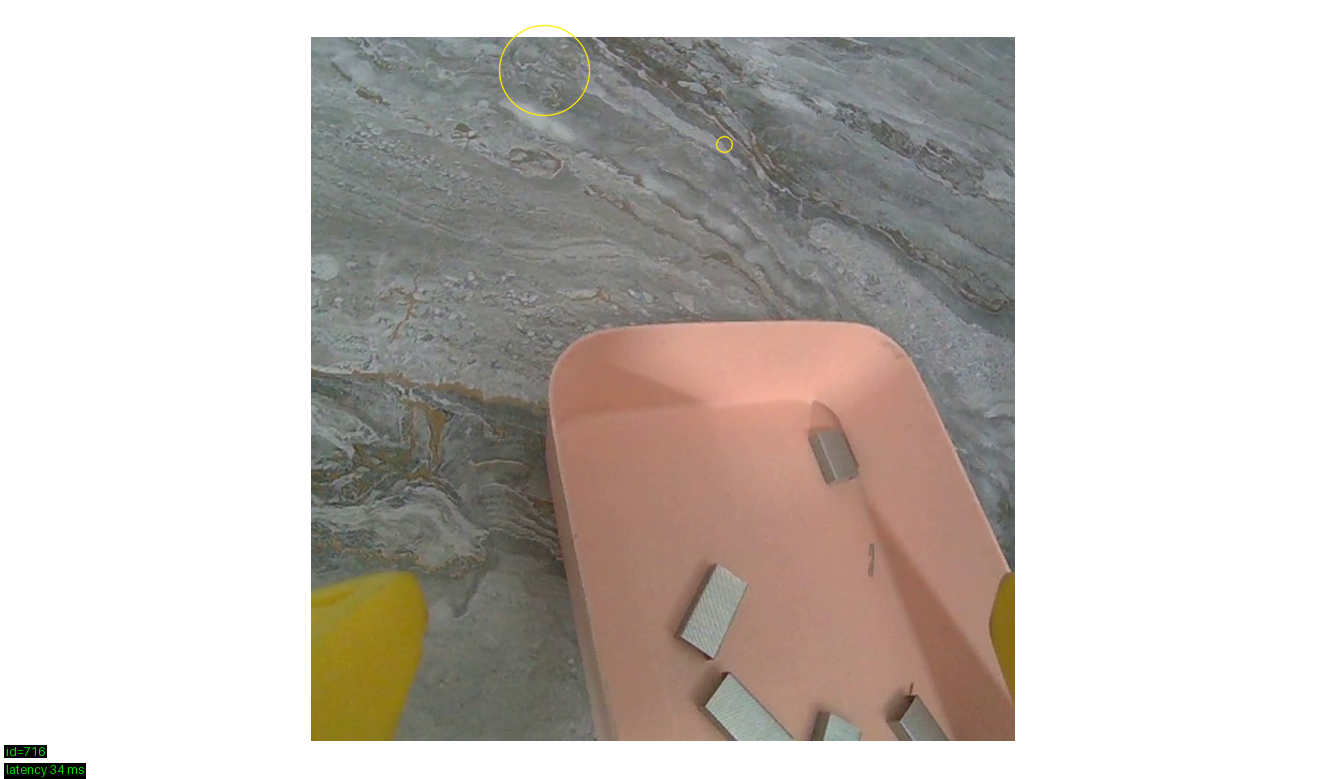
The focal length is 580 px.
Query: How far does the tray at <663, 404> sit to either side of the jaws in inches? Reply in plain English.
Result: It's 0.6in left.
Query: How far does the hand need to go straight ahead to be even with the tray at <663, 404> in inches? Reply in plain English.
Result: I'd say 4.4in.
